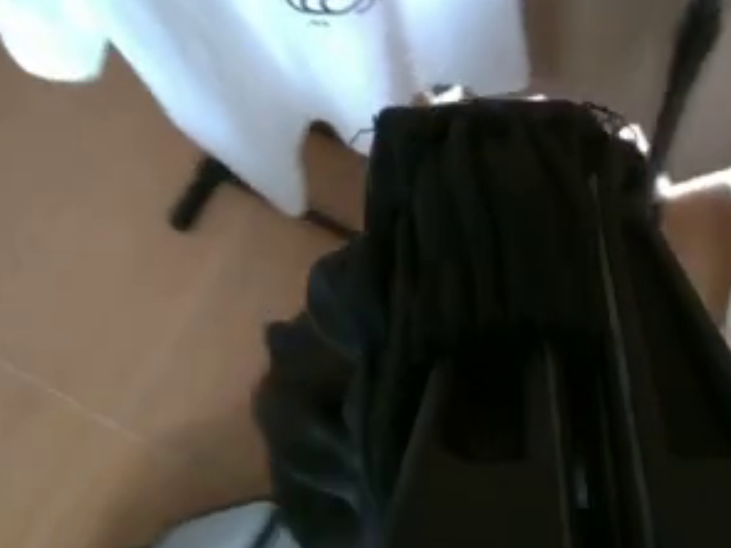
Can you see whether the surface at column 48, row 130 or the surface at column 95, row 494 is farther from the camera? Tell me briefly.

It would be the surface at column 48, row 130.

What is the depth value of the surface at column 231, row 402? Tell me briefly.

The surface at column 231, row 402 sits about 141 centimeters away.

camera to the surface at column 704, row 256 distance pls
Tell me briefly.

I'd estimate 133 centimeters.

